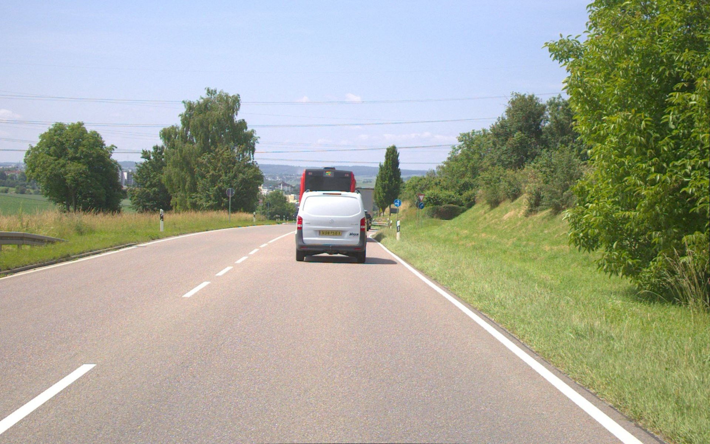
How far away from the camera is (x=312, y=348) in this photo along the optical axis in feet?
43.6

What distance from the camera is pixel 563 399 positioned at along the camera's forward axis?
1002 cm

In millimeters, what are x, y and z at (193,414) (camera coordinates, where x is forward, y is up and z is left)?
(9113, -1409, 1141)

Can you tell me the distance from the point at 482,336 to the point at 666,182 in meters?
5.91

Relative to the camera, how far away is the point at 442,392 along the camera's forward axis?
1013 centimetres

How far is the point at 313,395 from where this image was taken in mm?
10074

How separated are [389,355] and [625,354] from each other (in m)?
2.41

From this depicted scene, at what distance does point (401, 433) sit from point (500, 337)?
6301 millimetres

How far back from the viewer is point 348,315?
17.0 metres

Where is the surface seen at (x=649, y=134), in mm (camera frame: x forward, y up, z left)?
(19259, 1247, -4511)

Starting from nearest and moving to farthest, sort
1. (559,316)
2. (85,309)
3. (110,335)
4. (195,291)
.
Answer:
1. (110,335)
2. (559,316)
3. (85,309)
4. (195,291)

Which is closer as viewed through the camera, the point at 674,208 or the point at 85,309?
the point at 85,309

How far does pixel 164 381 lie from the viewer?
1061 centimetres

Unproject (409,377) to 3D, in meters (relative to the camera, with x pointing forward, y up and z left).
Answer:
(11.10, -1.39, -0.50)

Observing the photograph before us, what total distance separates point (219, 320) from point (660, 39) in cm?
821

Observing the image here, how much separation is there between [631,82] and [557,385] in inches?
370

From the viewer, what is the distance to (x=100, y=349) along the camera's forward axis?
12.8m

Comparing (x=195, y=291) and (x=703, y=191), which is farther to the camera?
(x=195, y=291)

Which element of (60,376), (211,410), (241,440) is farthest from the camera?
(60,376)

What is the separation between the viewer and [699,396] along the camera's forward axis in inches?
353

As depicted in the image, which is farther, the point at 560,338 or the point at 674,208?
the point at 674,208

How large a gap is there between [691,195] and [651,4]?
10.2 ft

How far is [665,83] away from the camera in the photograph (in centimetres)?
1953
